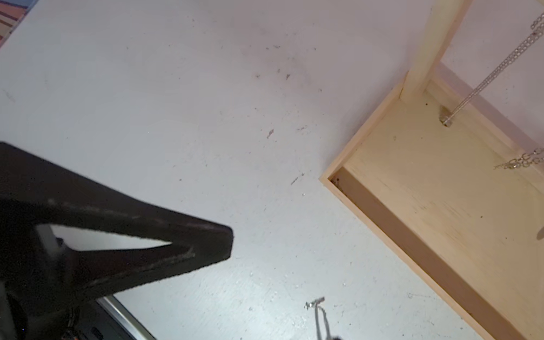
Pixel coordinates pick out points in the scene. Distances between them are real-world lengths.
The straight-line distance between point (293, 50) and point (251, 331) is 29.1 centimetres.
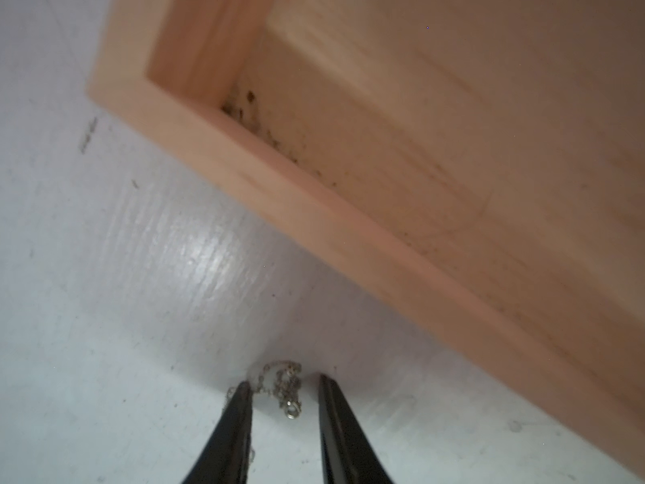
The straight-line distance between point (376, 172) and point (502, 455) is 11.4 centimetres.
